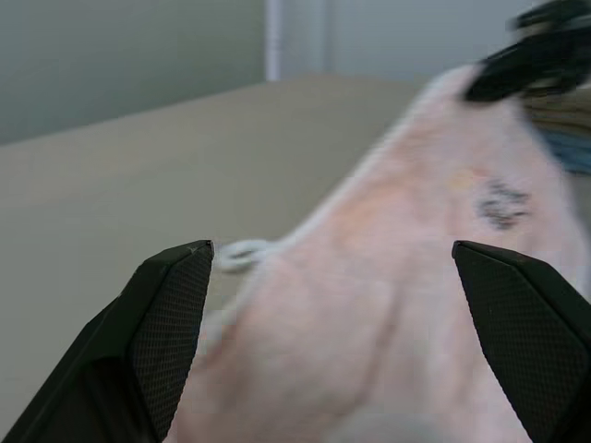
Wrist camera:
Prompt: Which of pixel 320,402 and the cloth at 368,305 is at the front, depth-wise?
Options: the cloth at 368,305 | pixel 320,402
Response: pixel 320,402

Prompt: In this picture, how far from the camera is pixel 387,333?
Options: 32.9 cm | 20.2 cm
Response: 20.2 cm

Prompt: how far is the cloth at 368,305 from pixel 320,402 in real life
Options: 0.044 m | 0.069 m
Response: 0.069 m

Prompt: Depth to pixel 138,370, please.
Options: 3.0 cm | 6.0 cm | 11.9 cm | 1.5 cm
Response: 6.0 cm

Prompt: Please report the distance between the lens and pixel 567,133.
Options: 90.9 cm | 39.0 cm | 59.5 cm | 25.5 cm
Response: 39.0 cm

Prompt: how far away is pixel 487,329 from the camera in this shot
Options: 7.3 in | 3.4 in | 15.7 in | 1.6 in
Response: 3.4 in

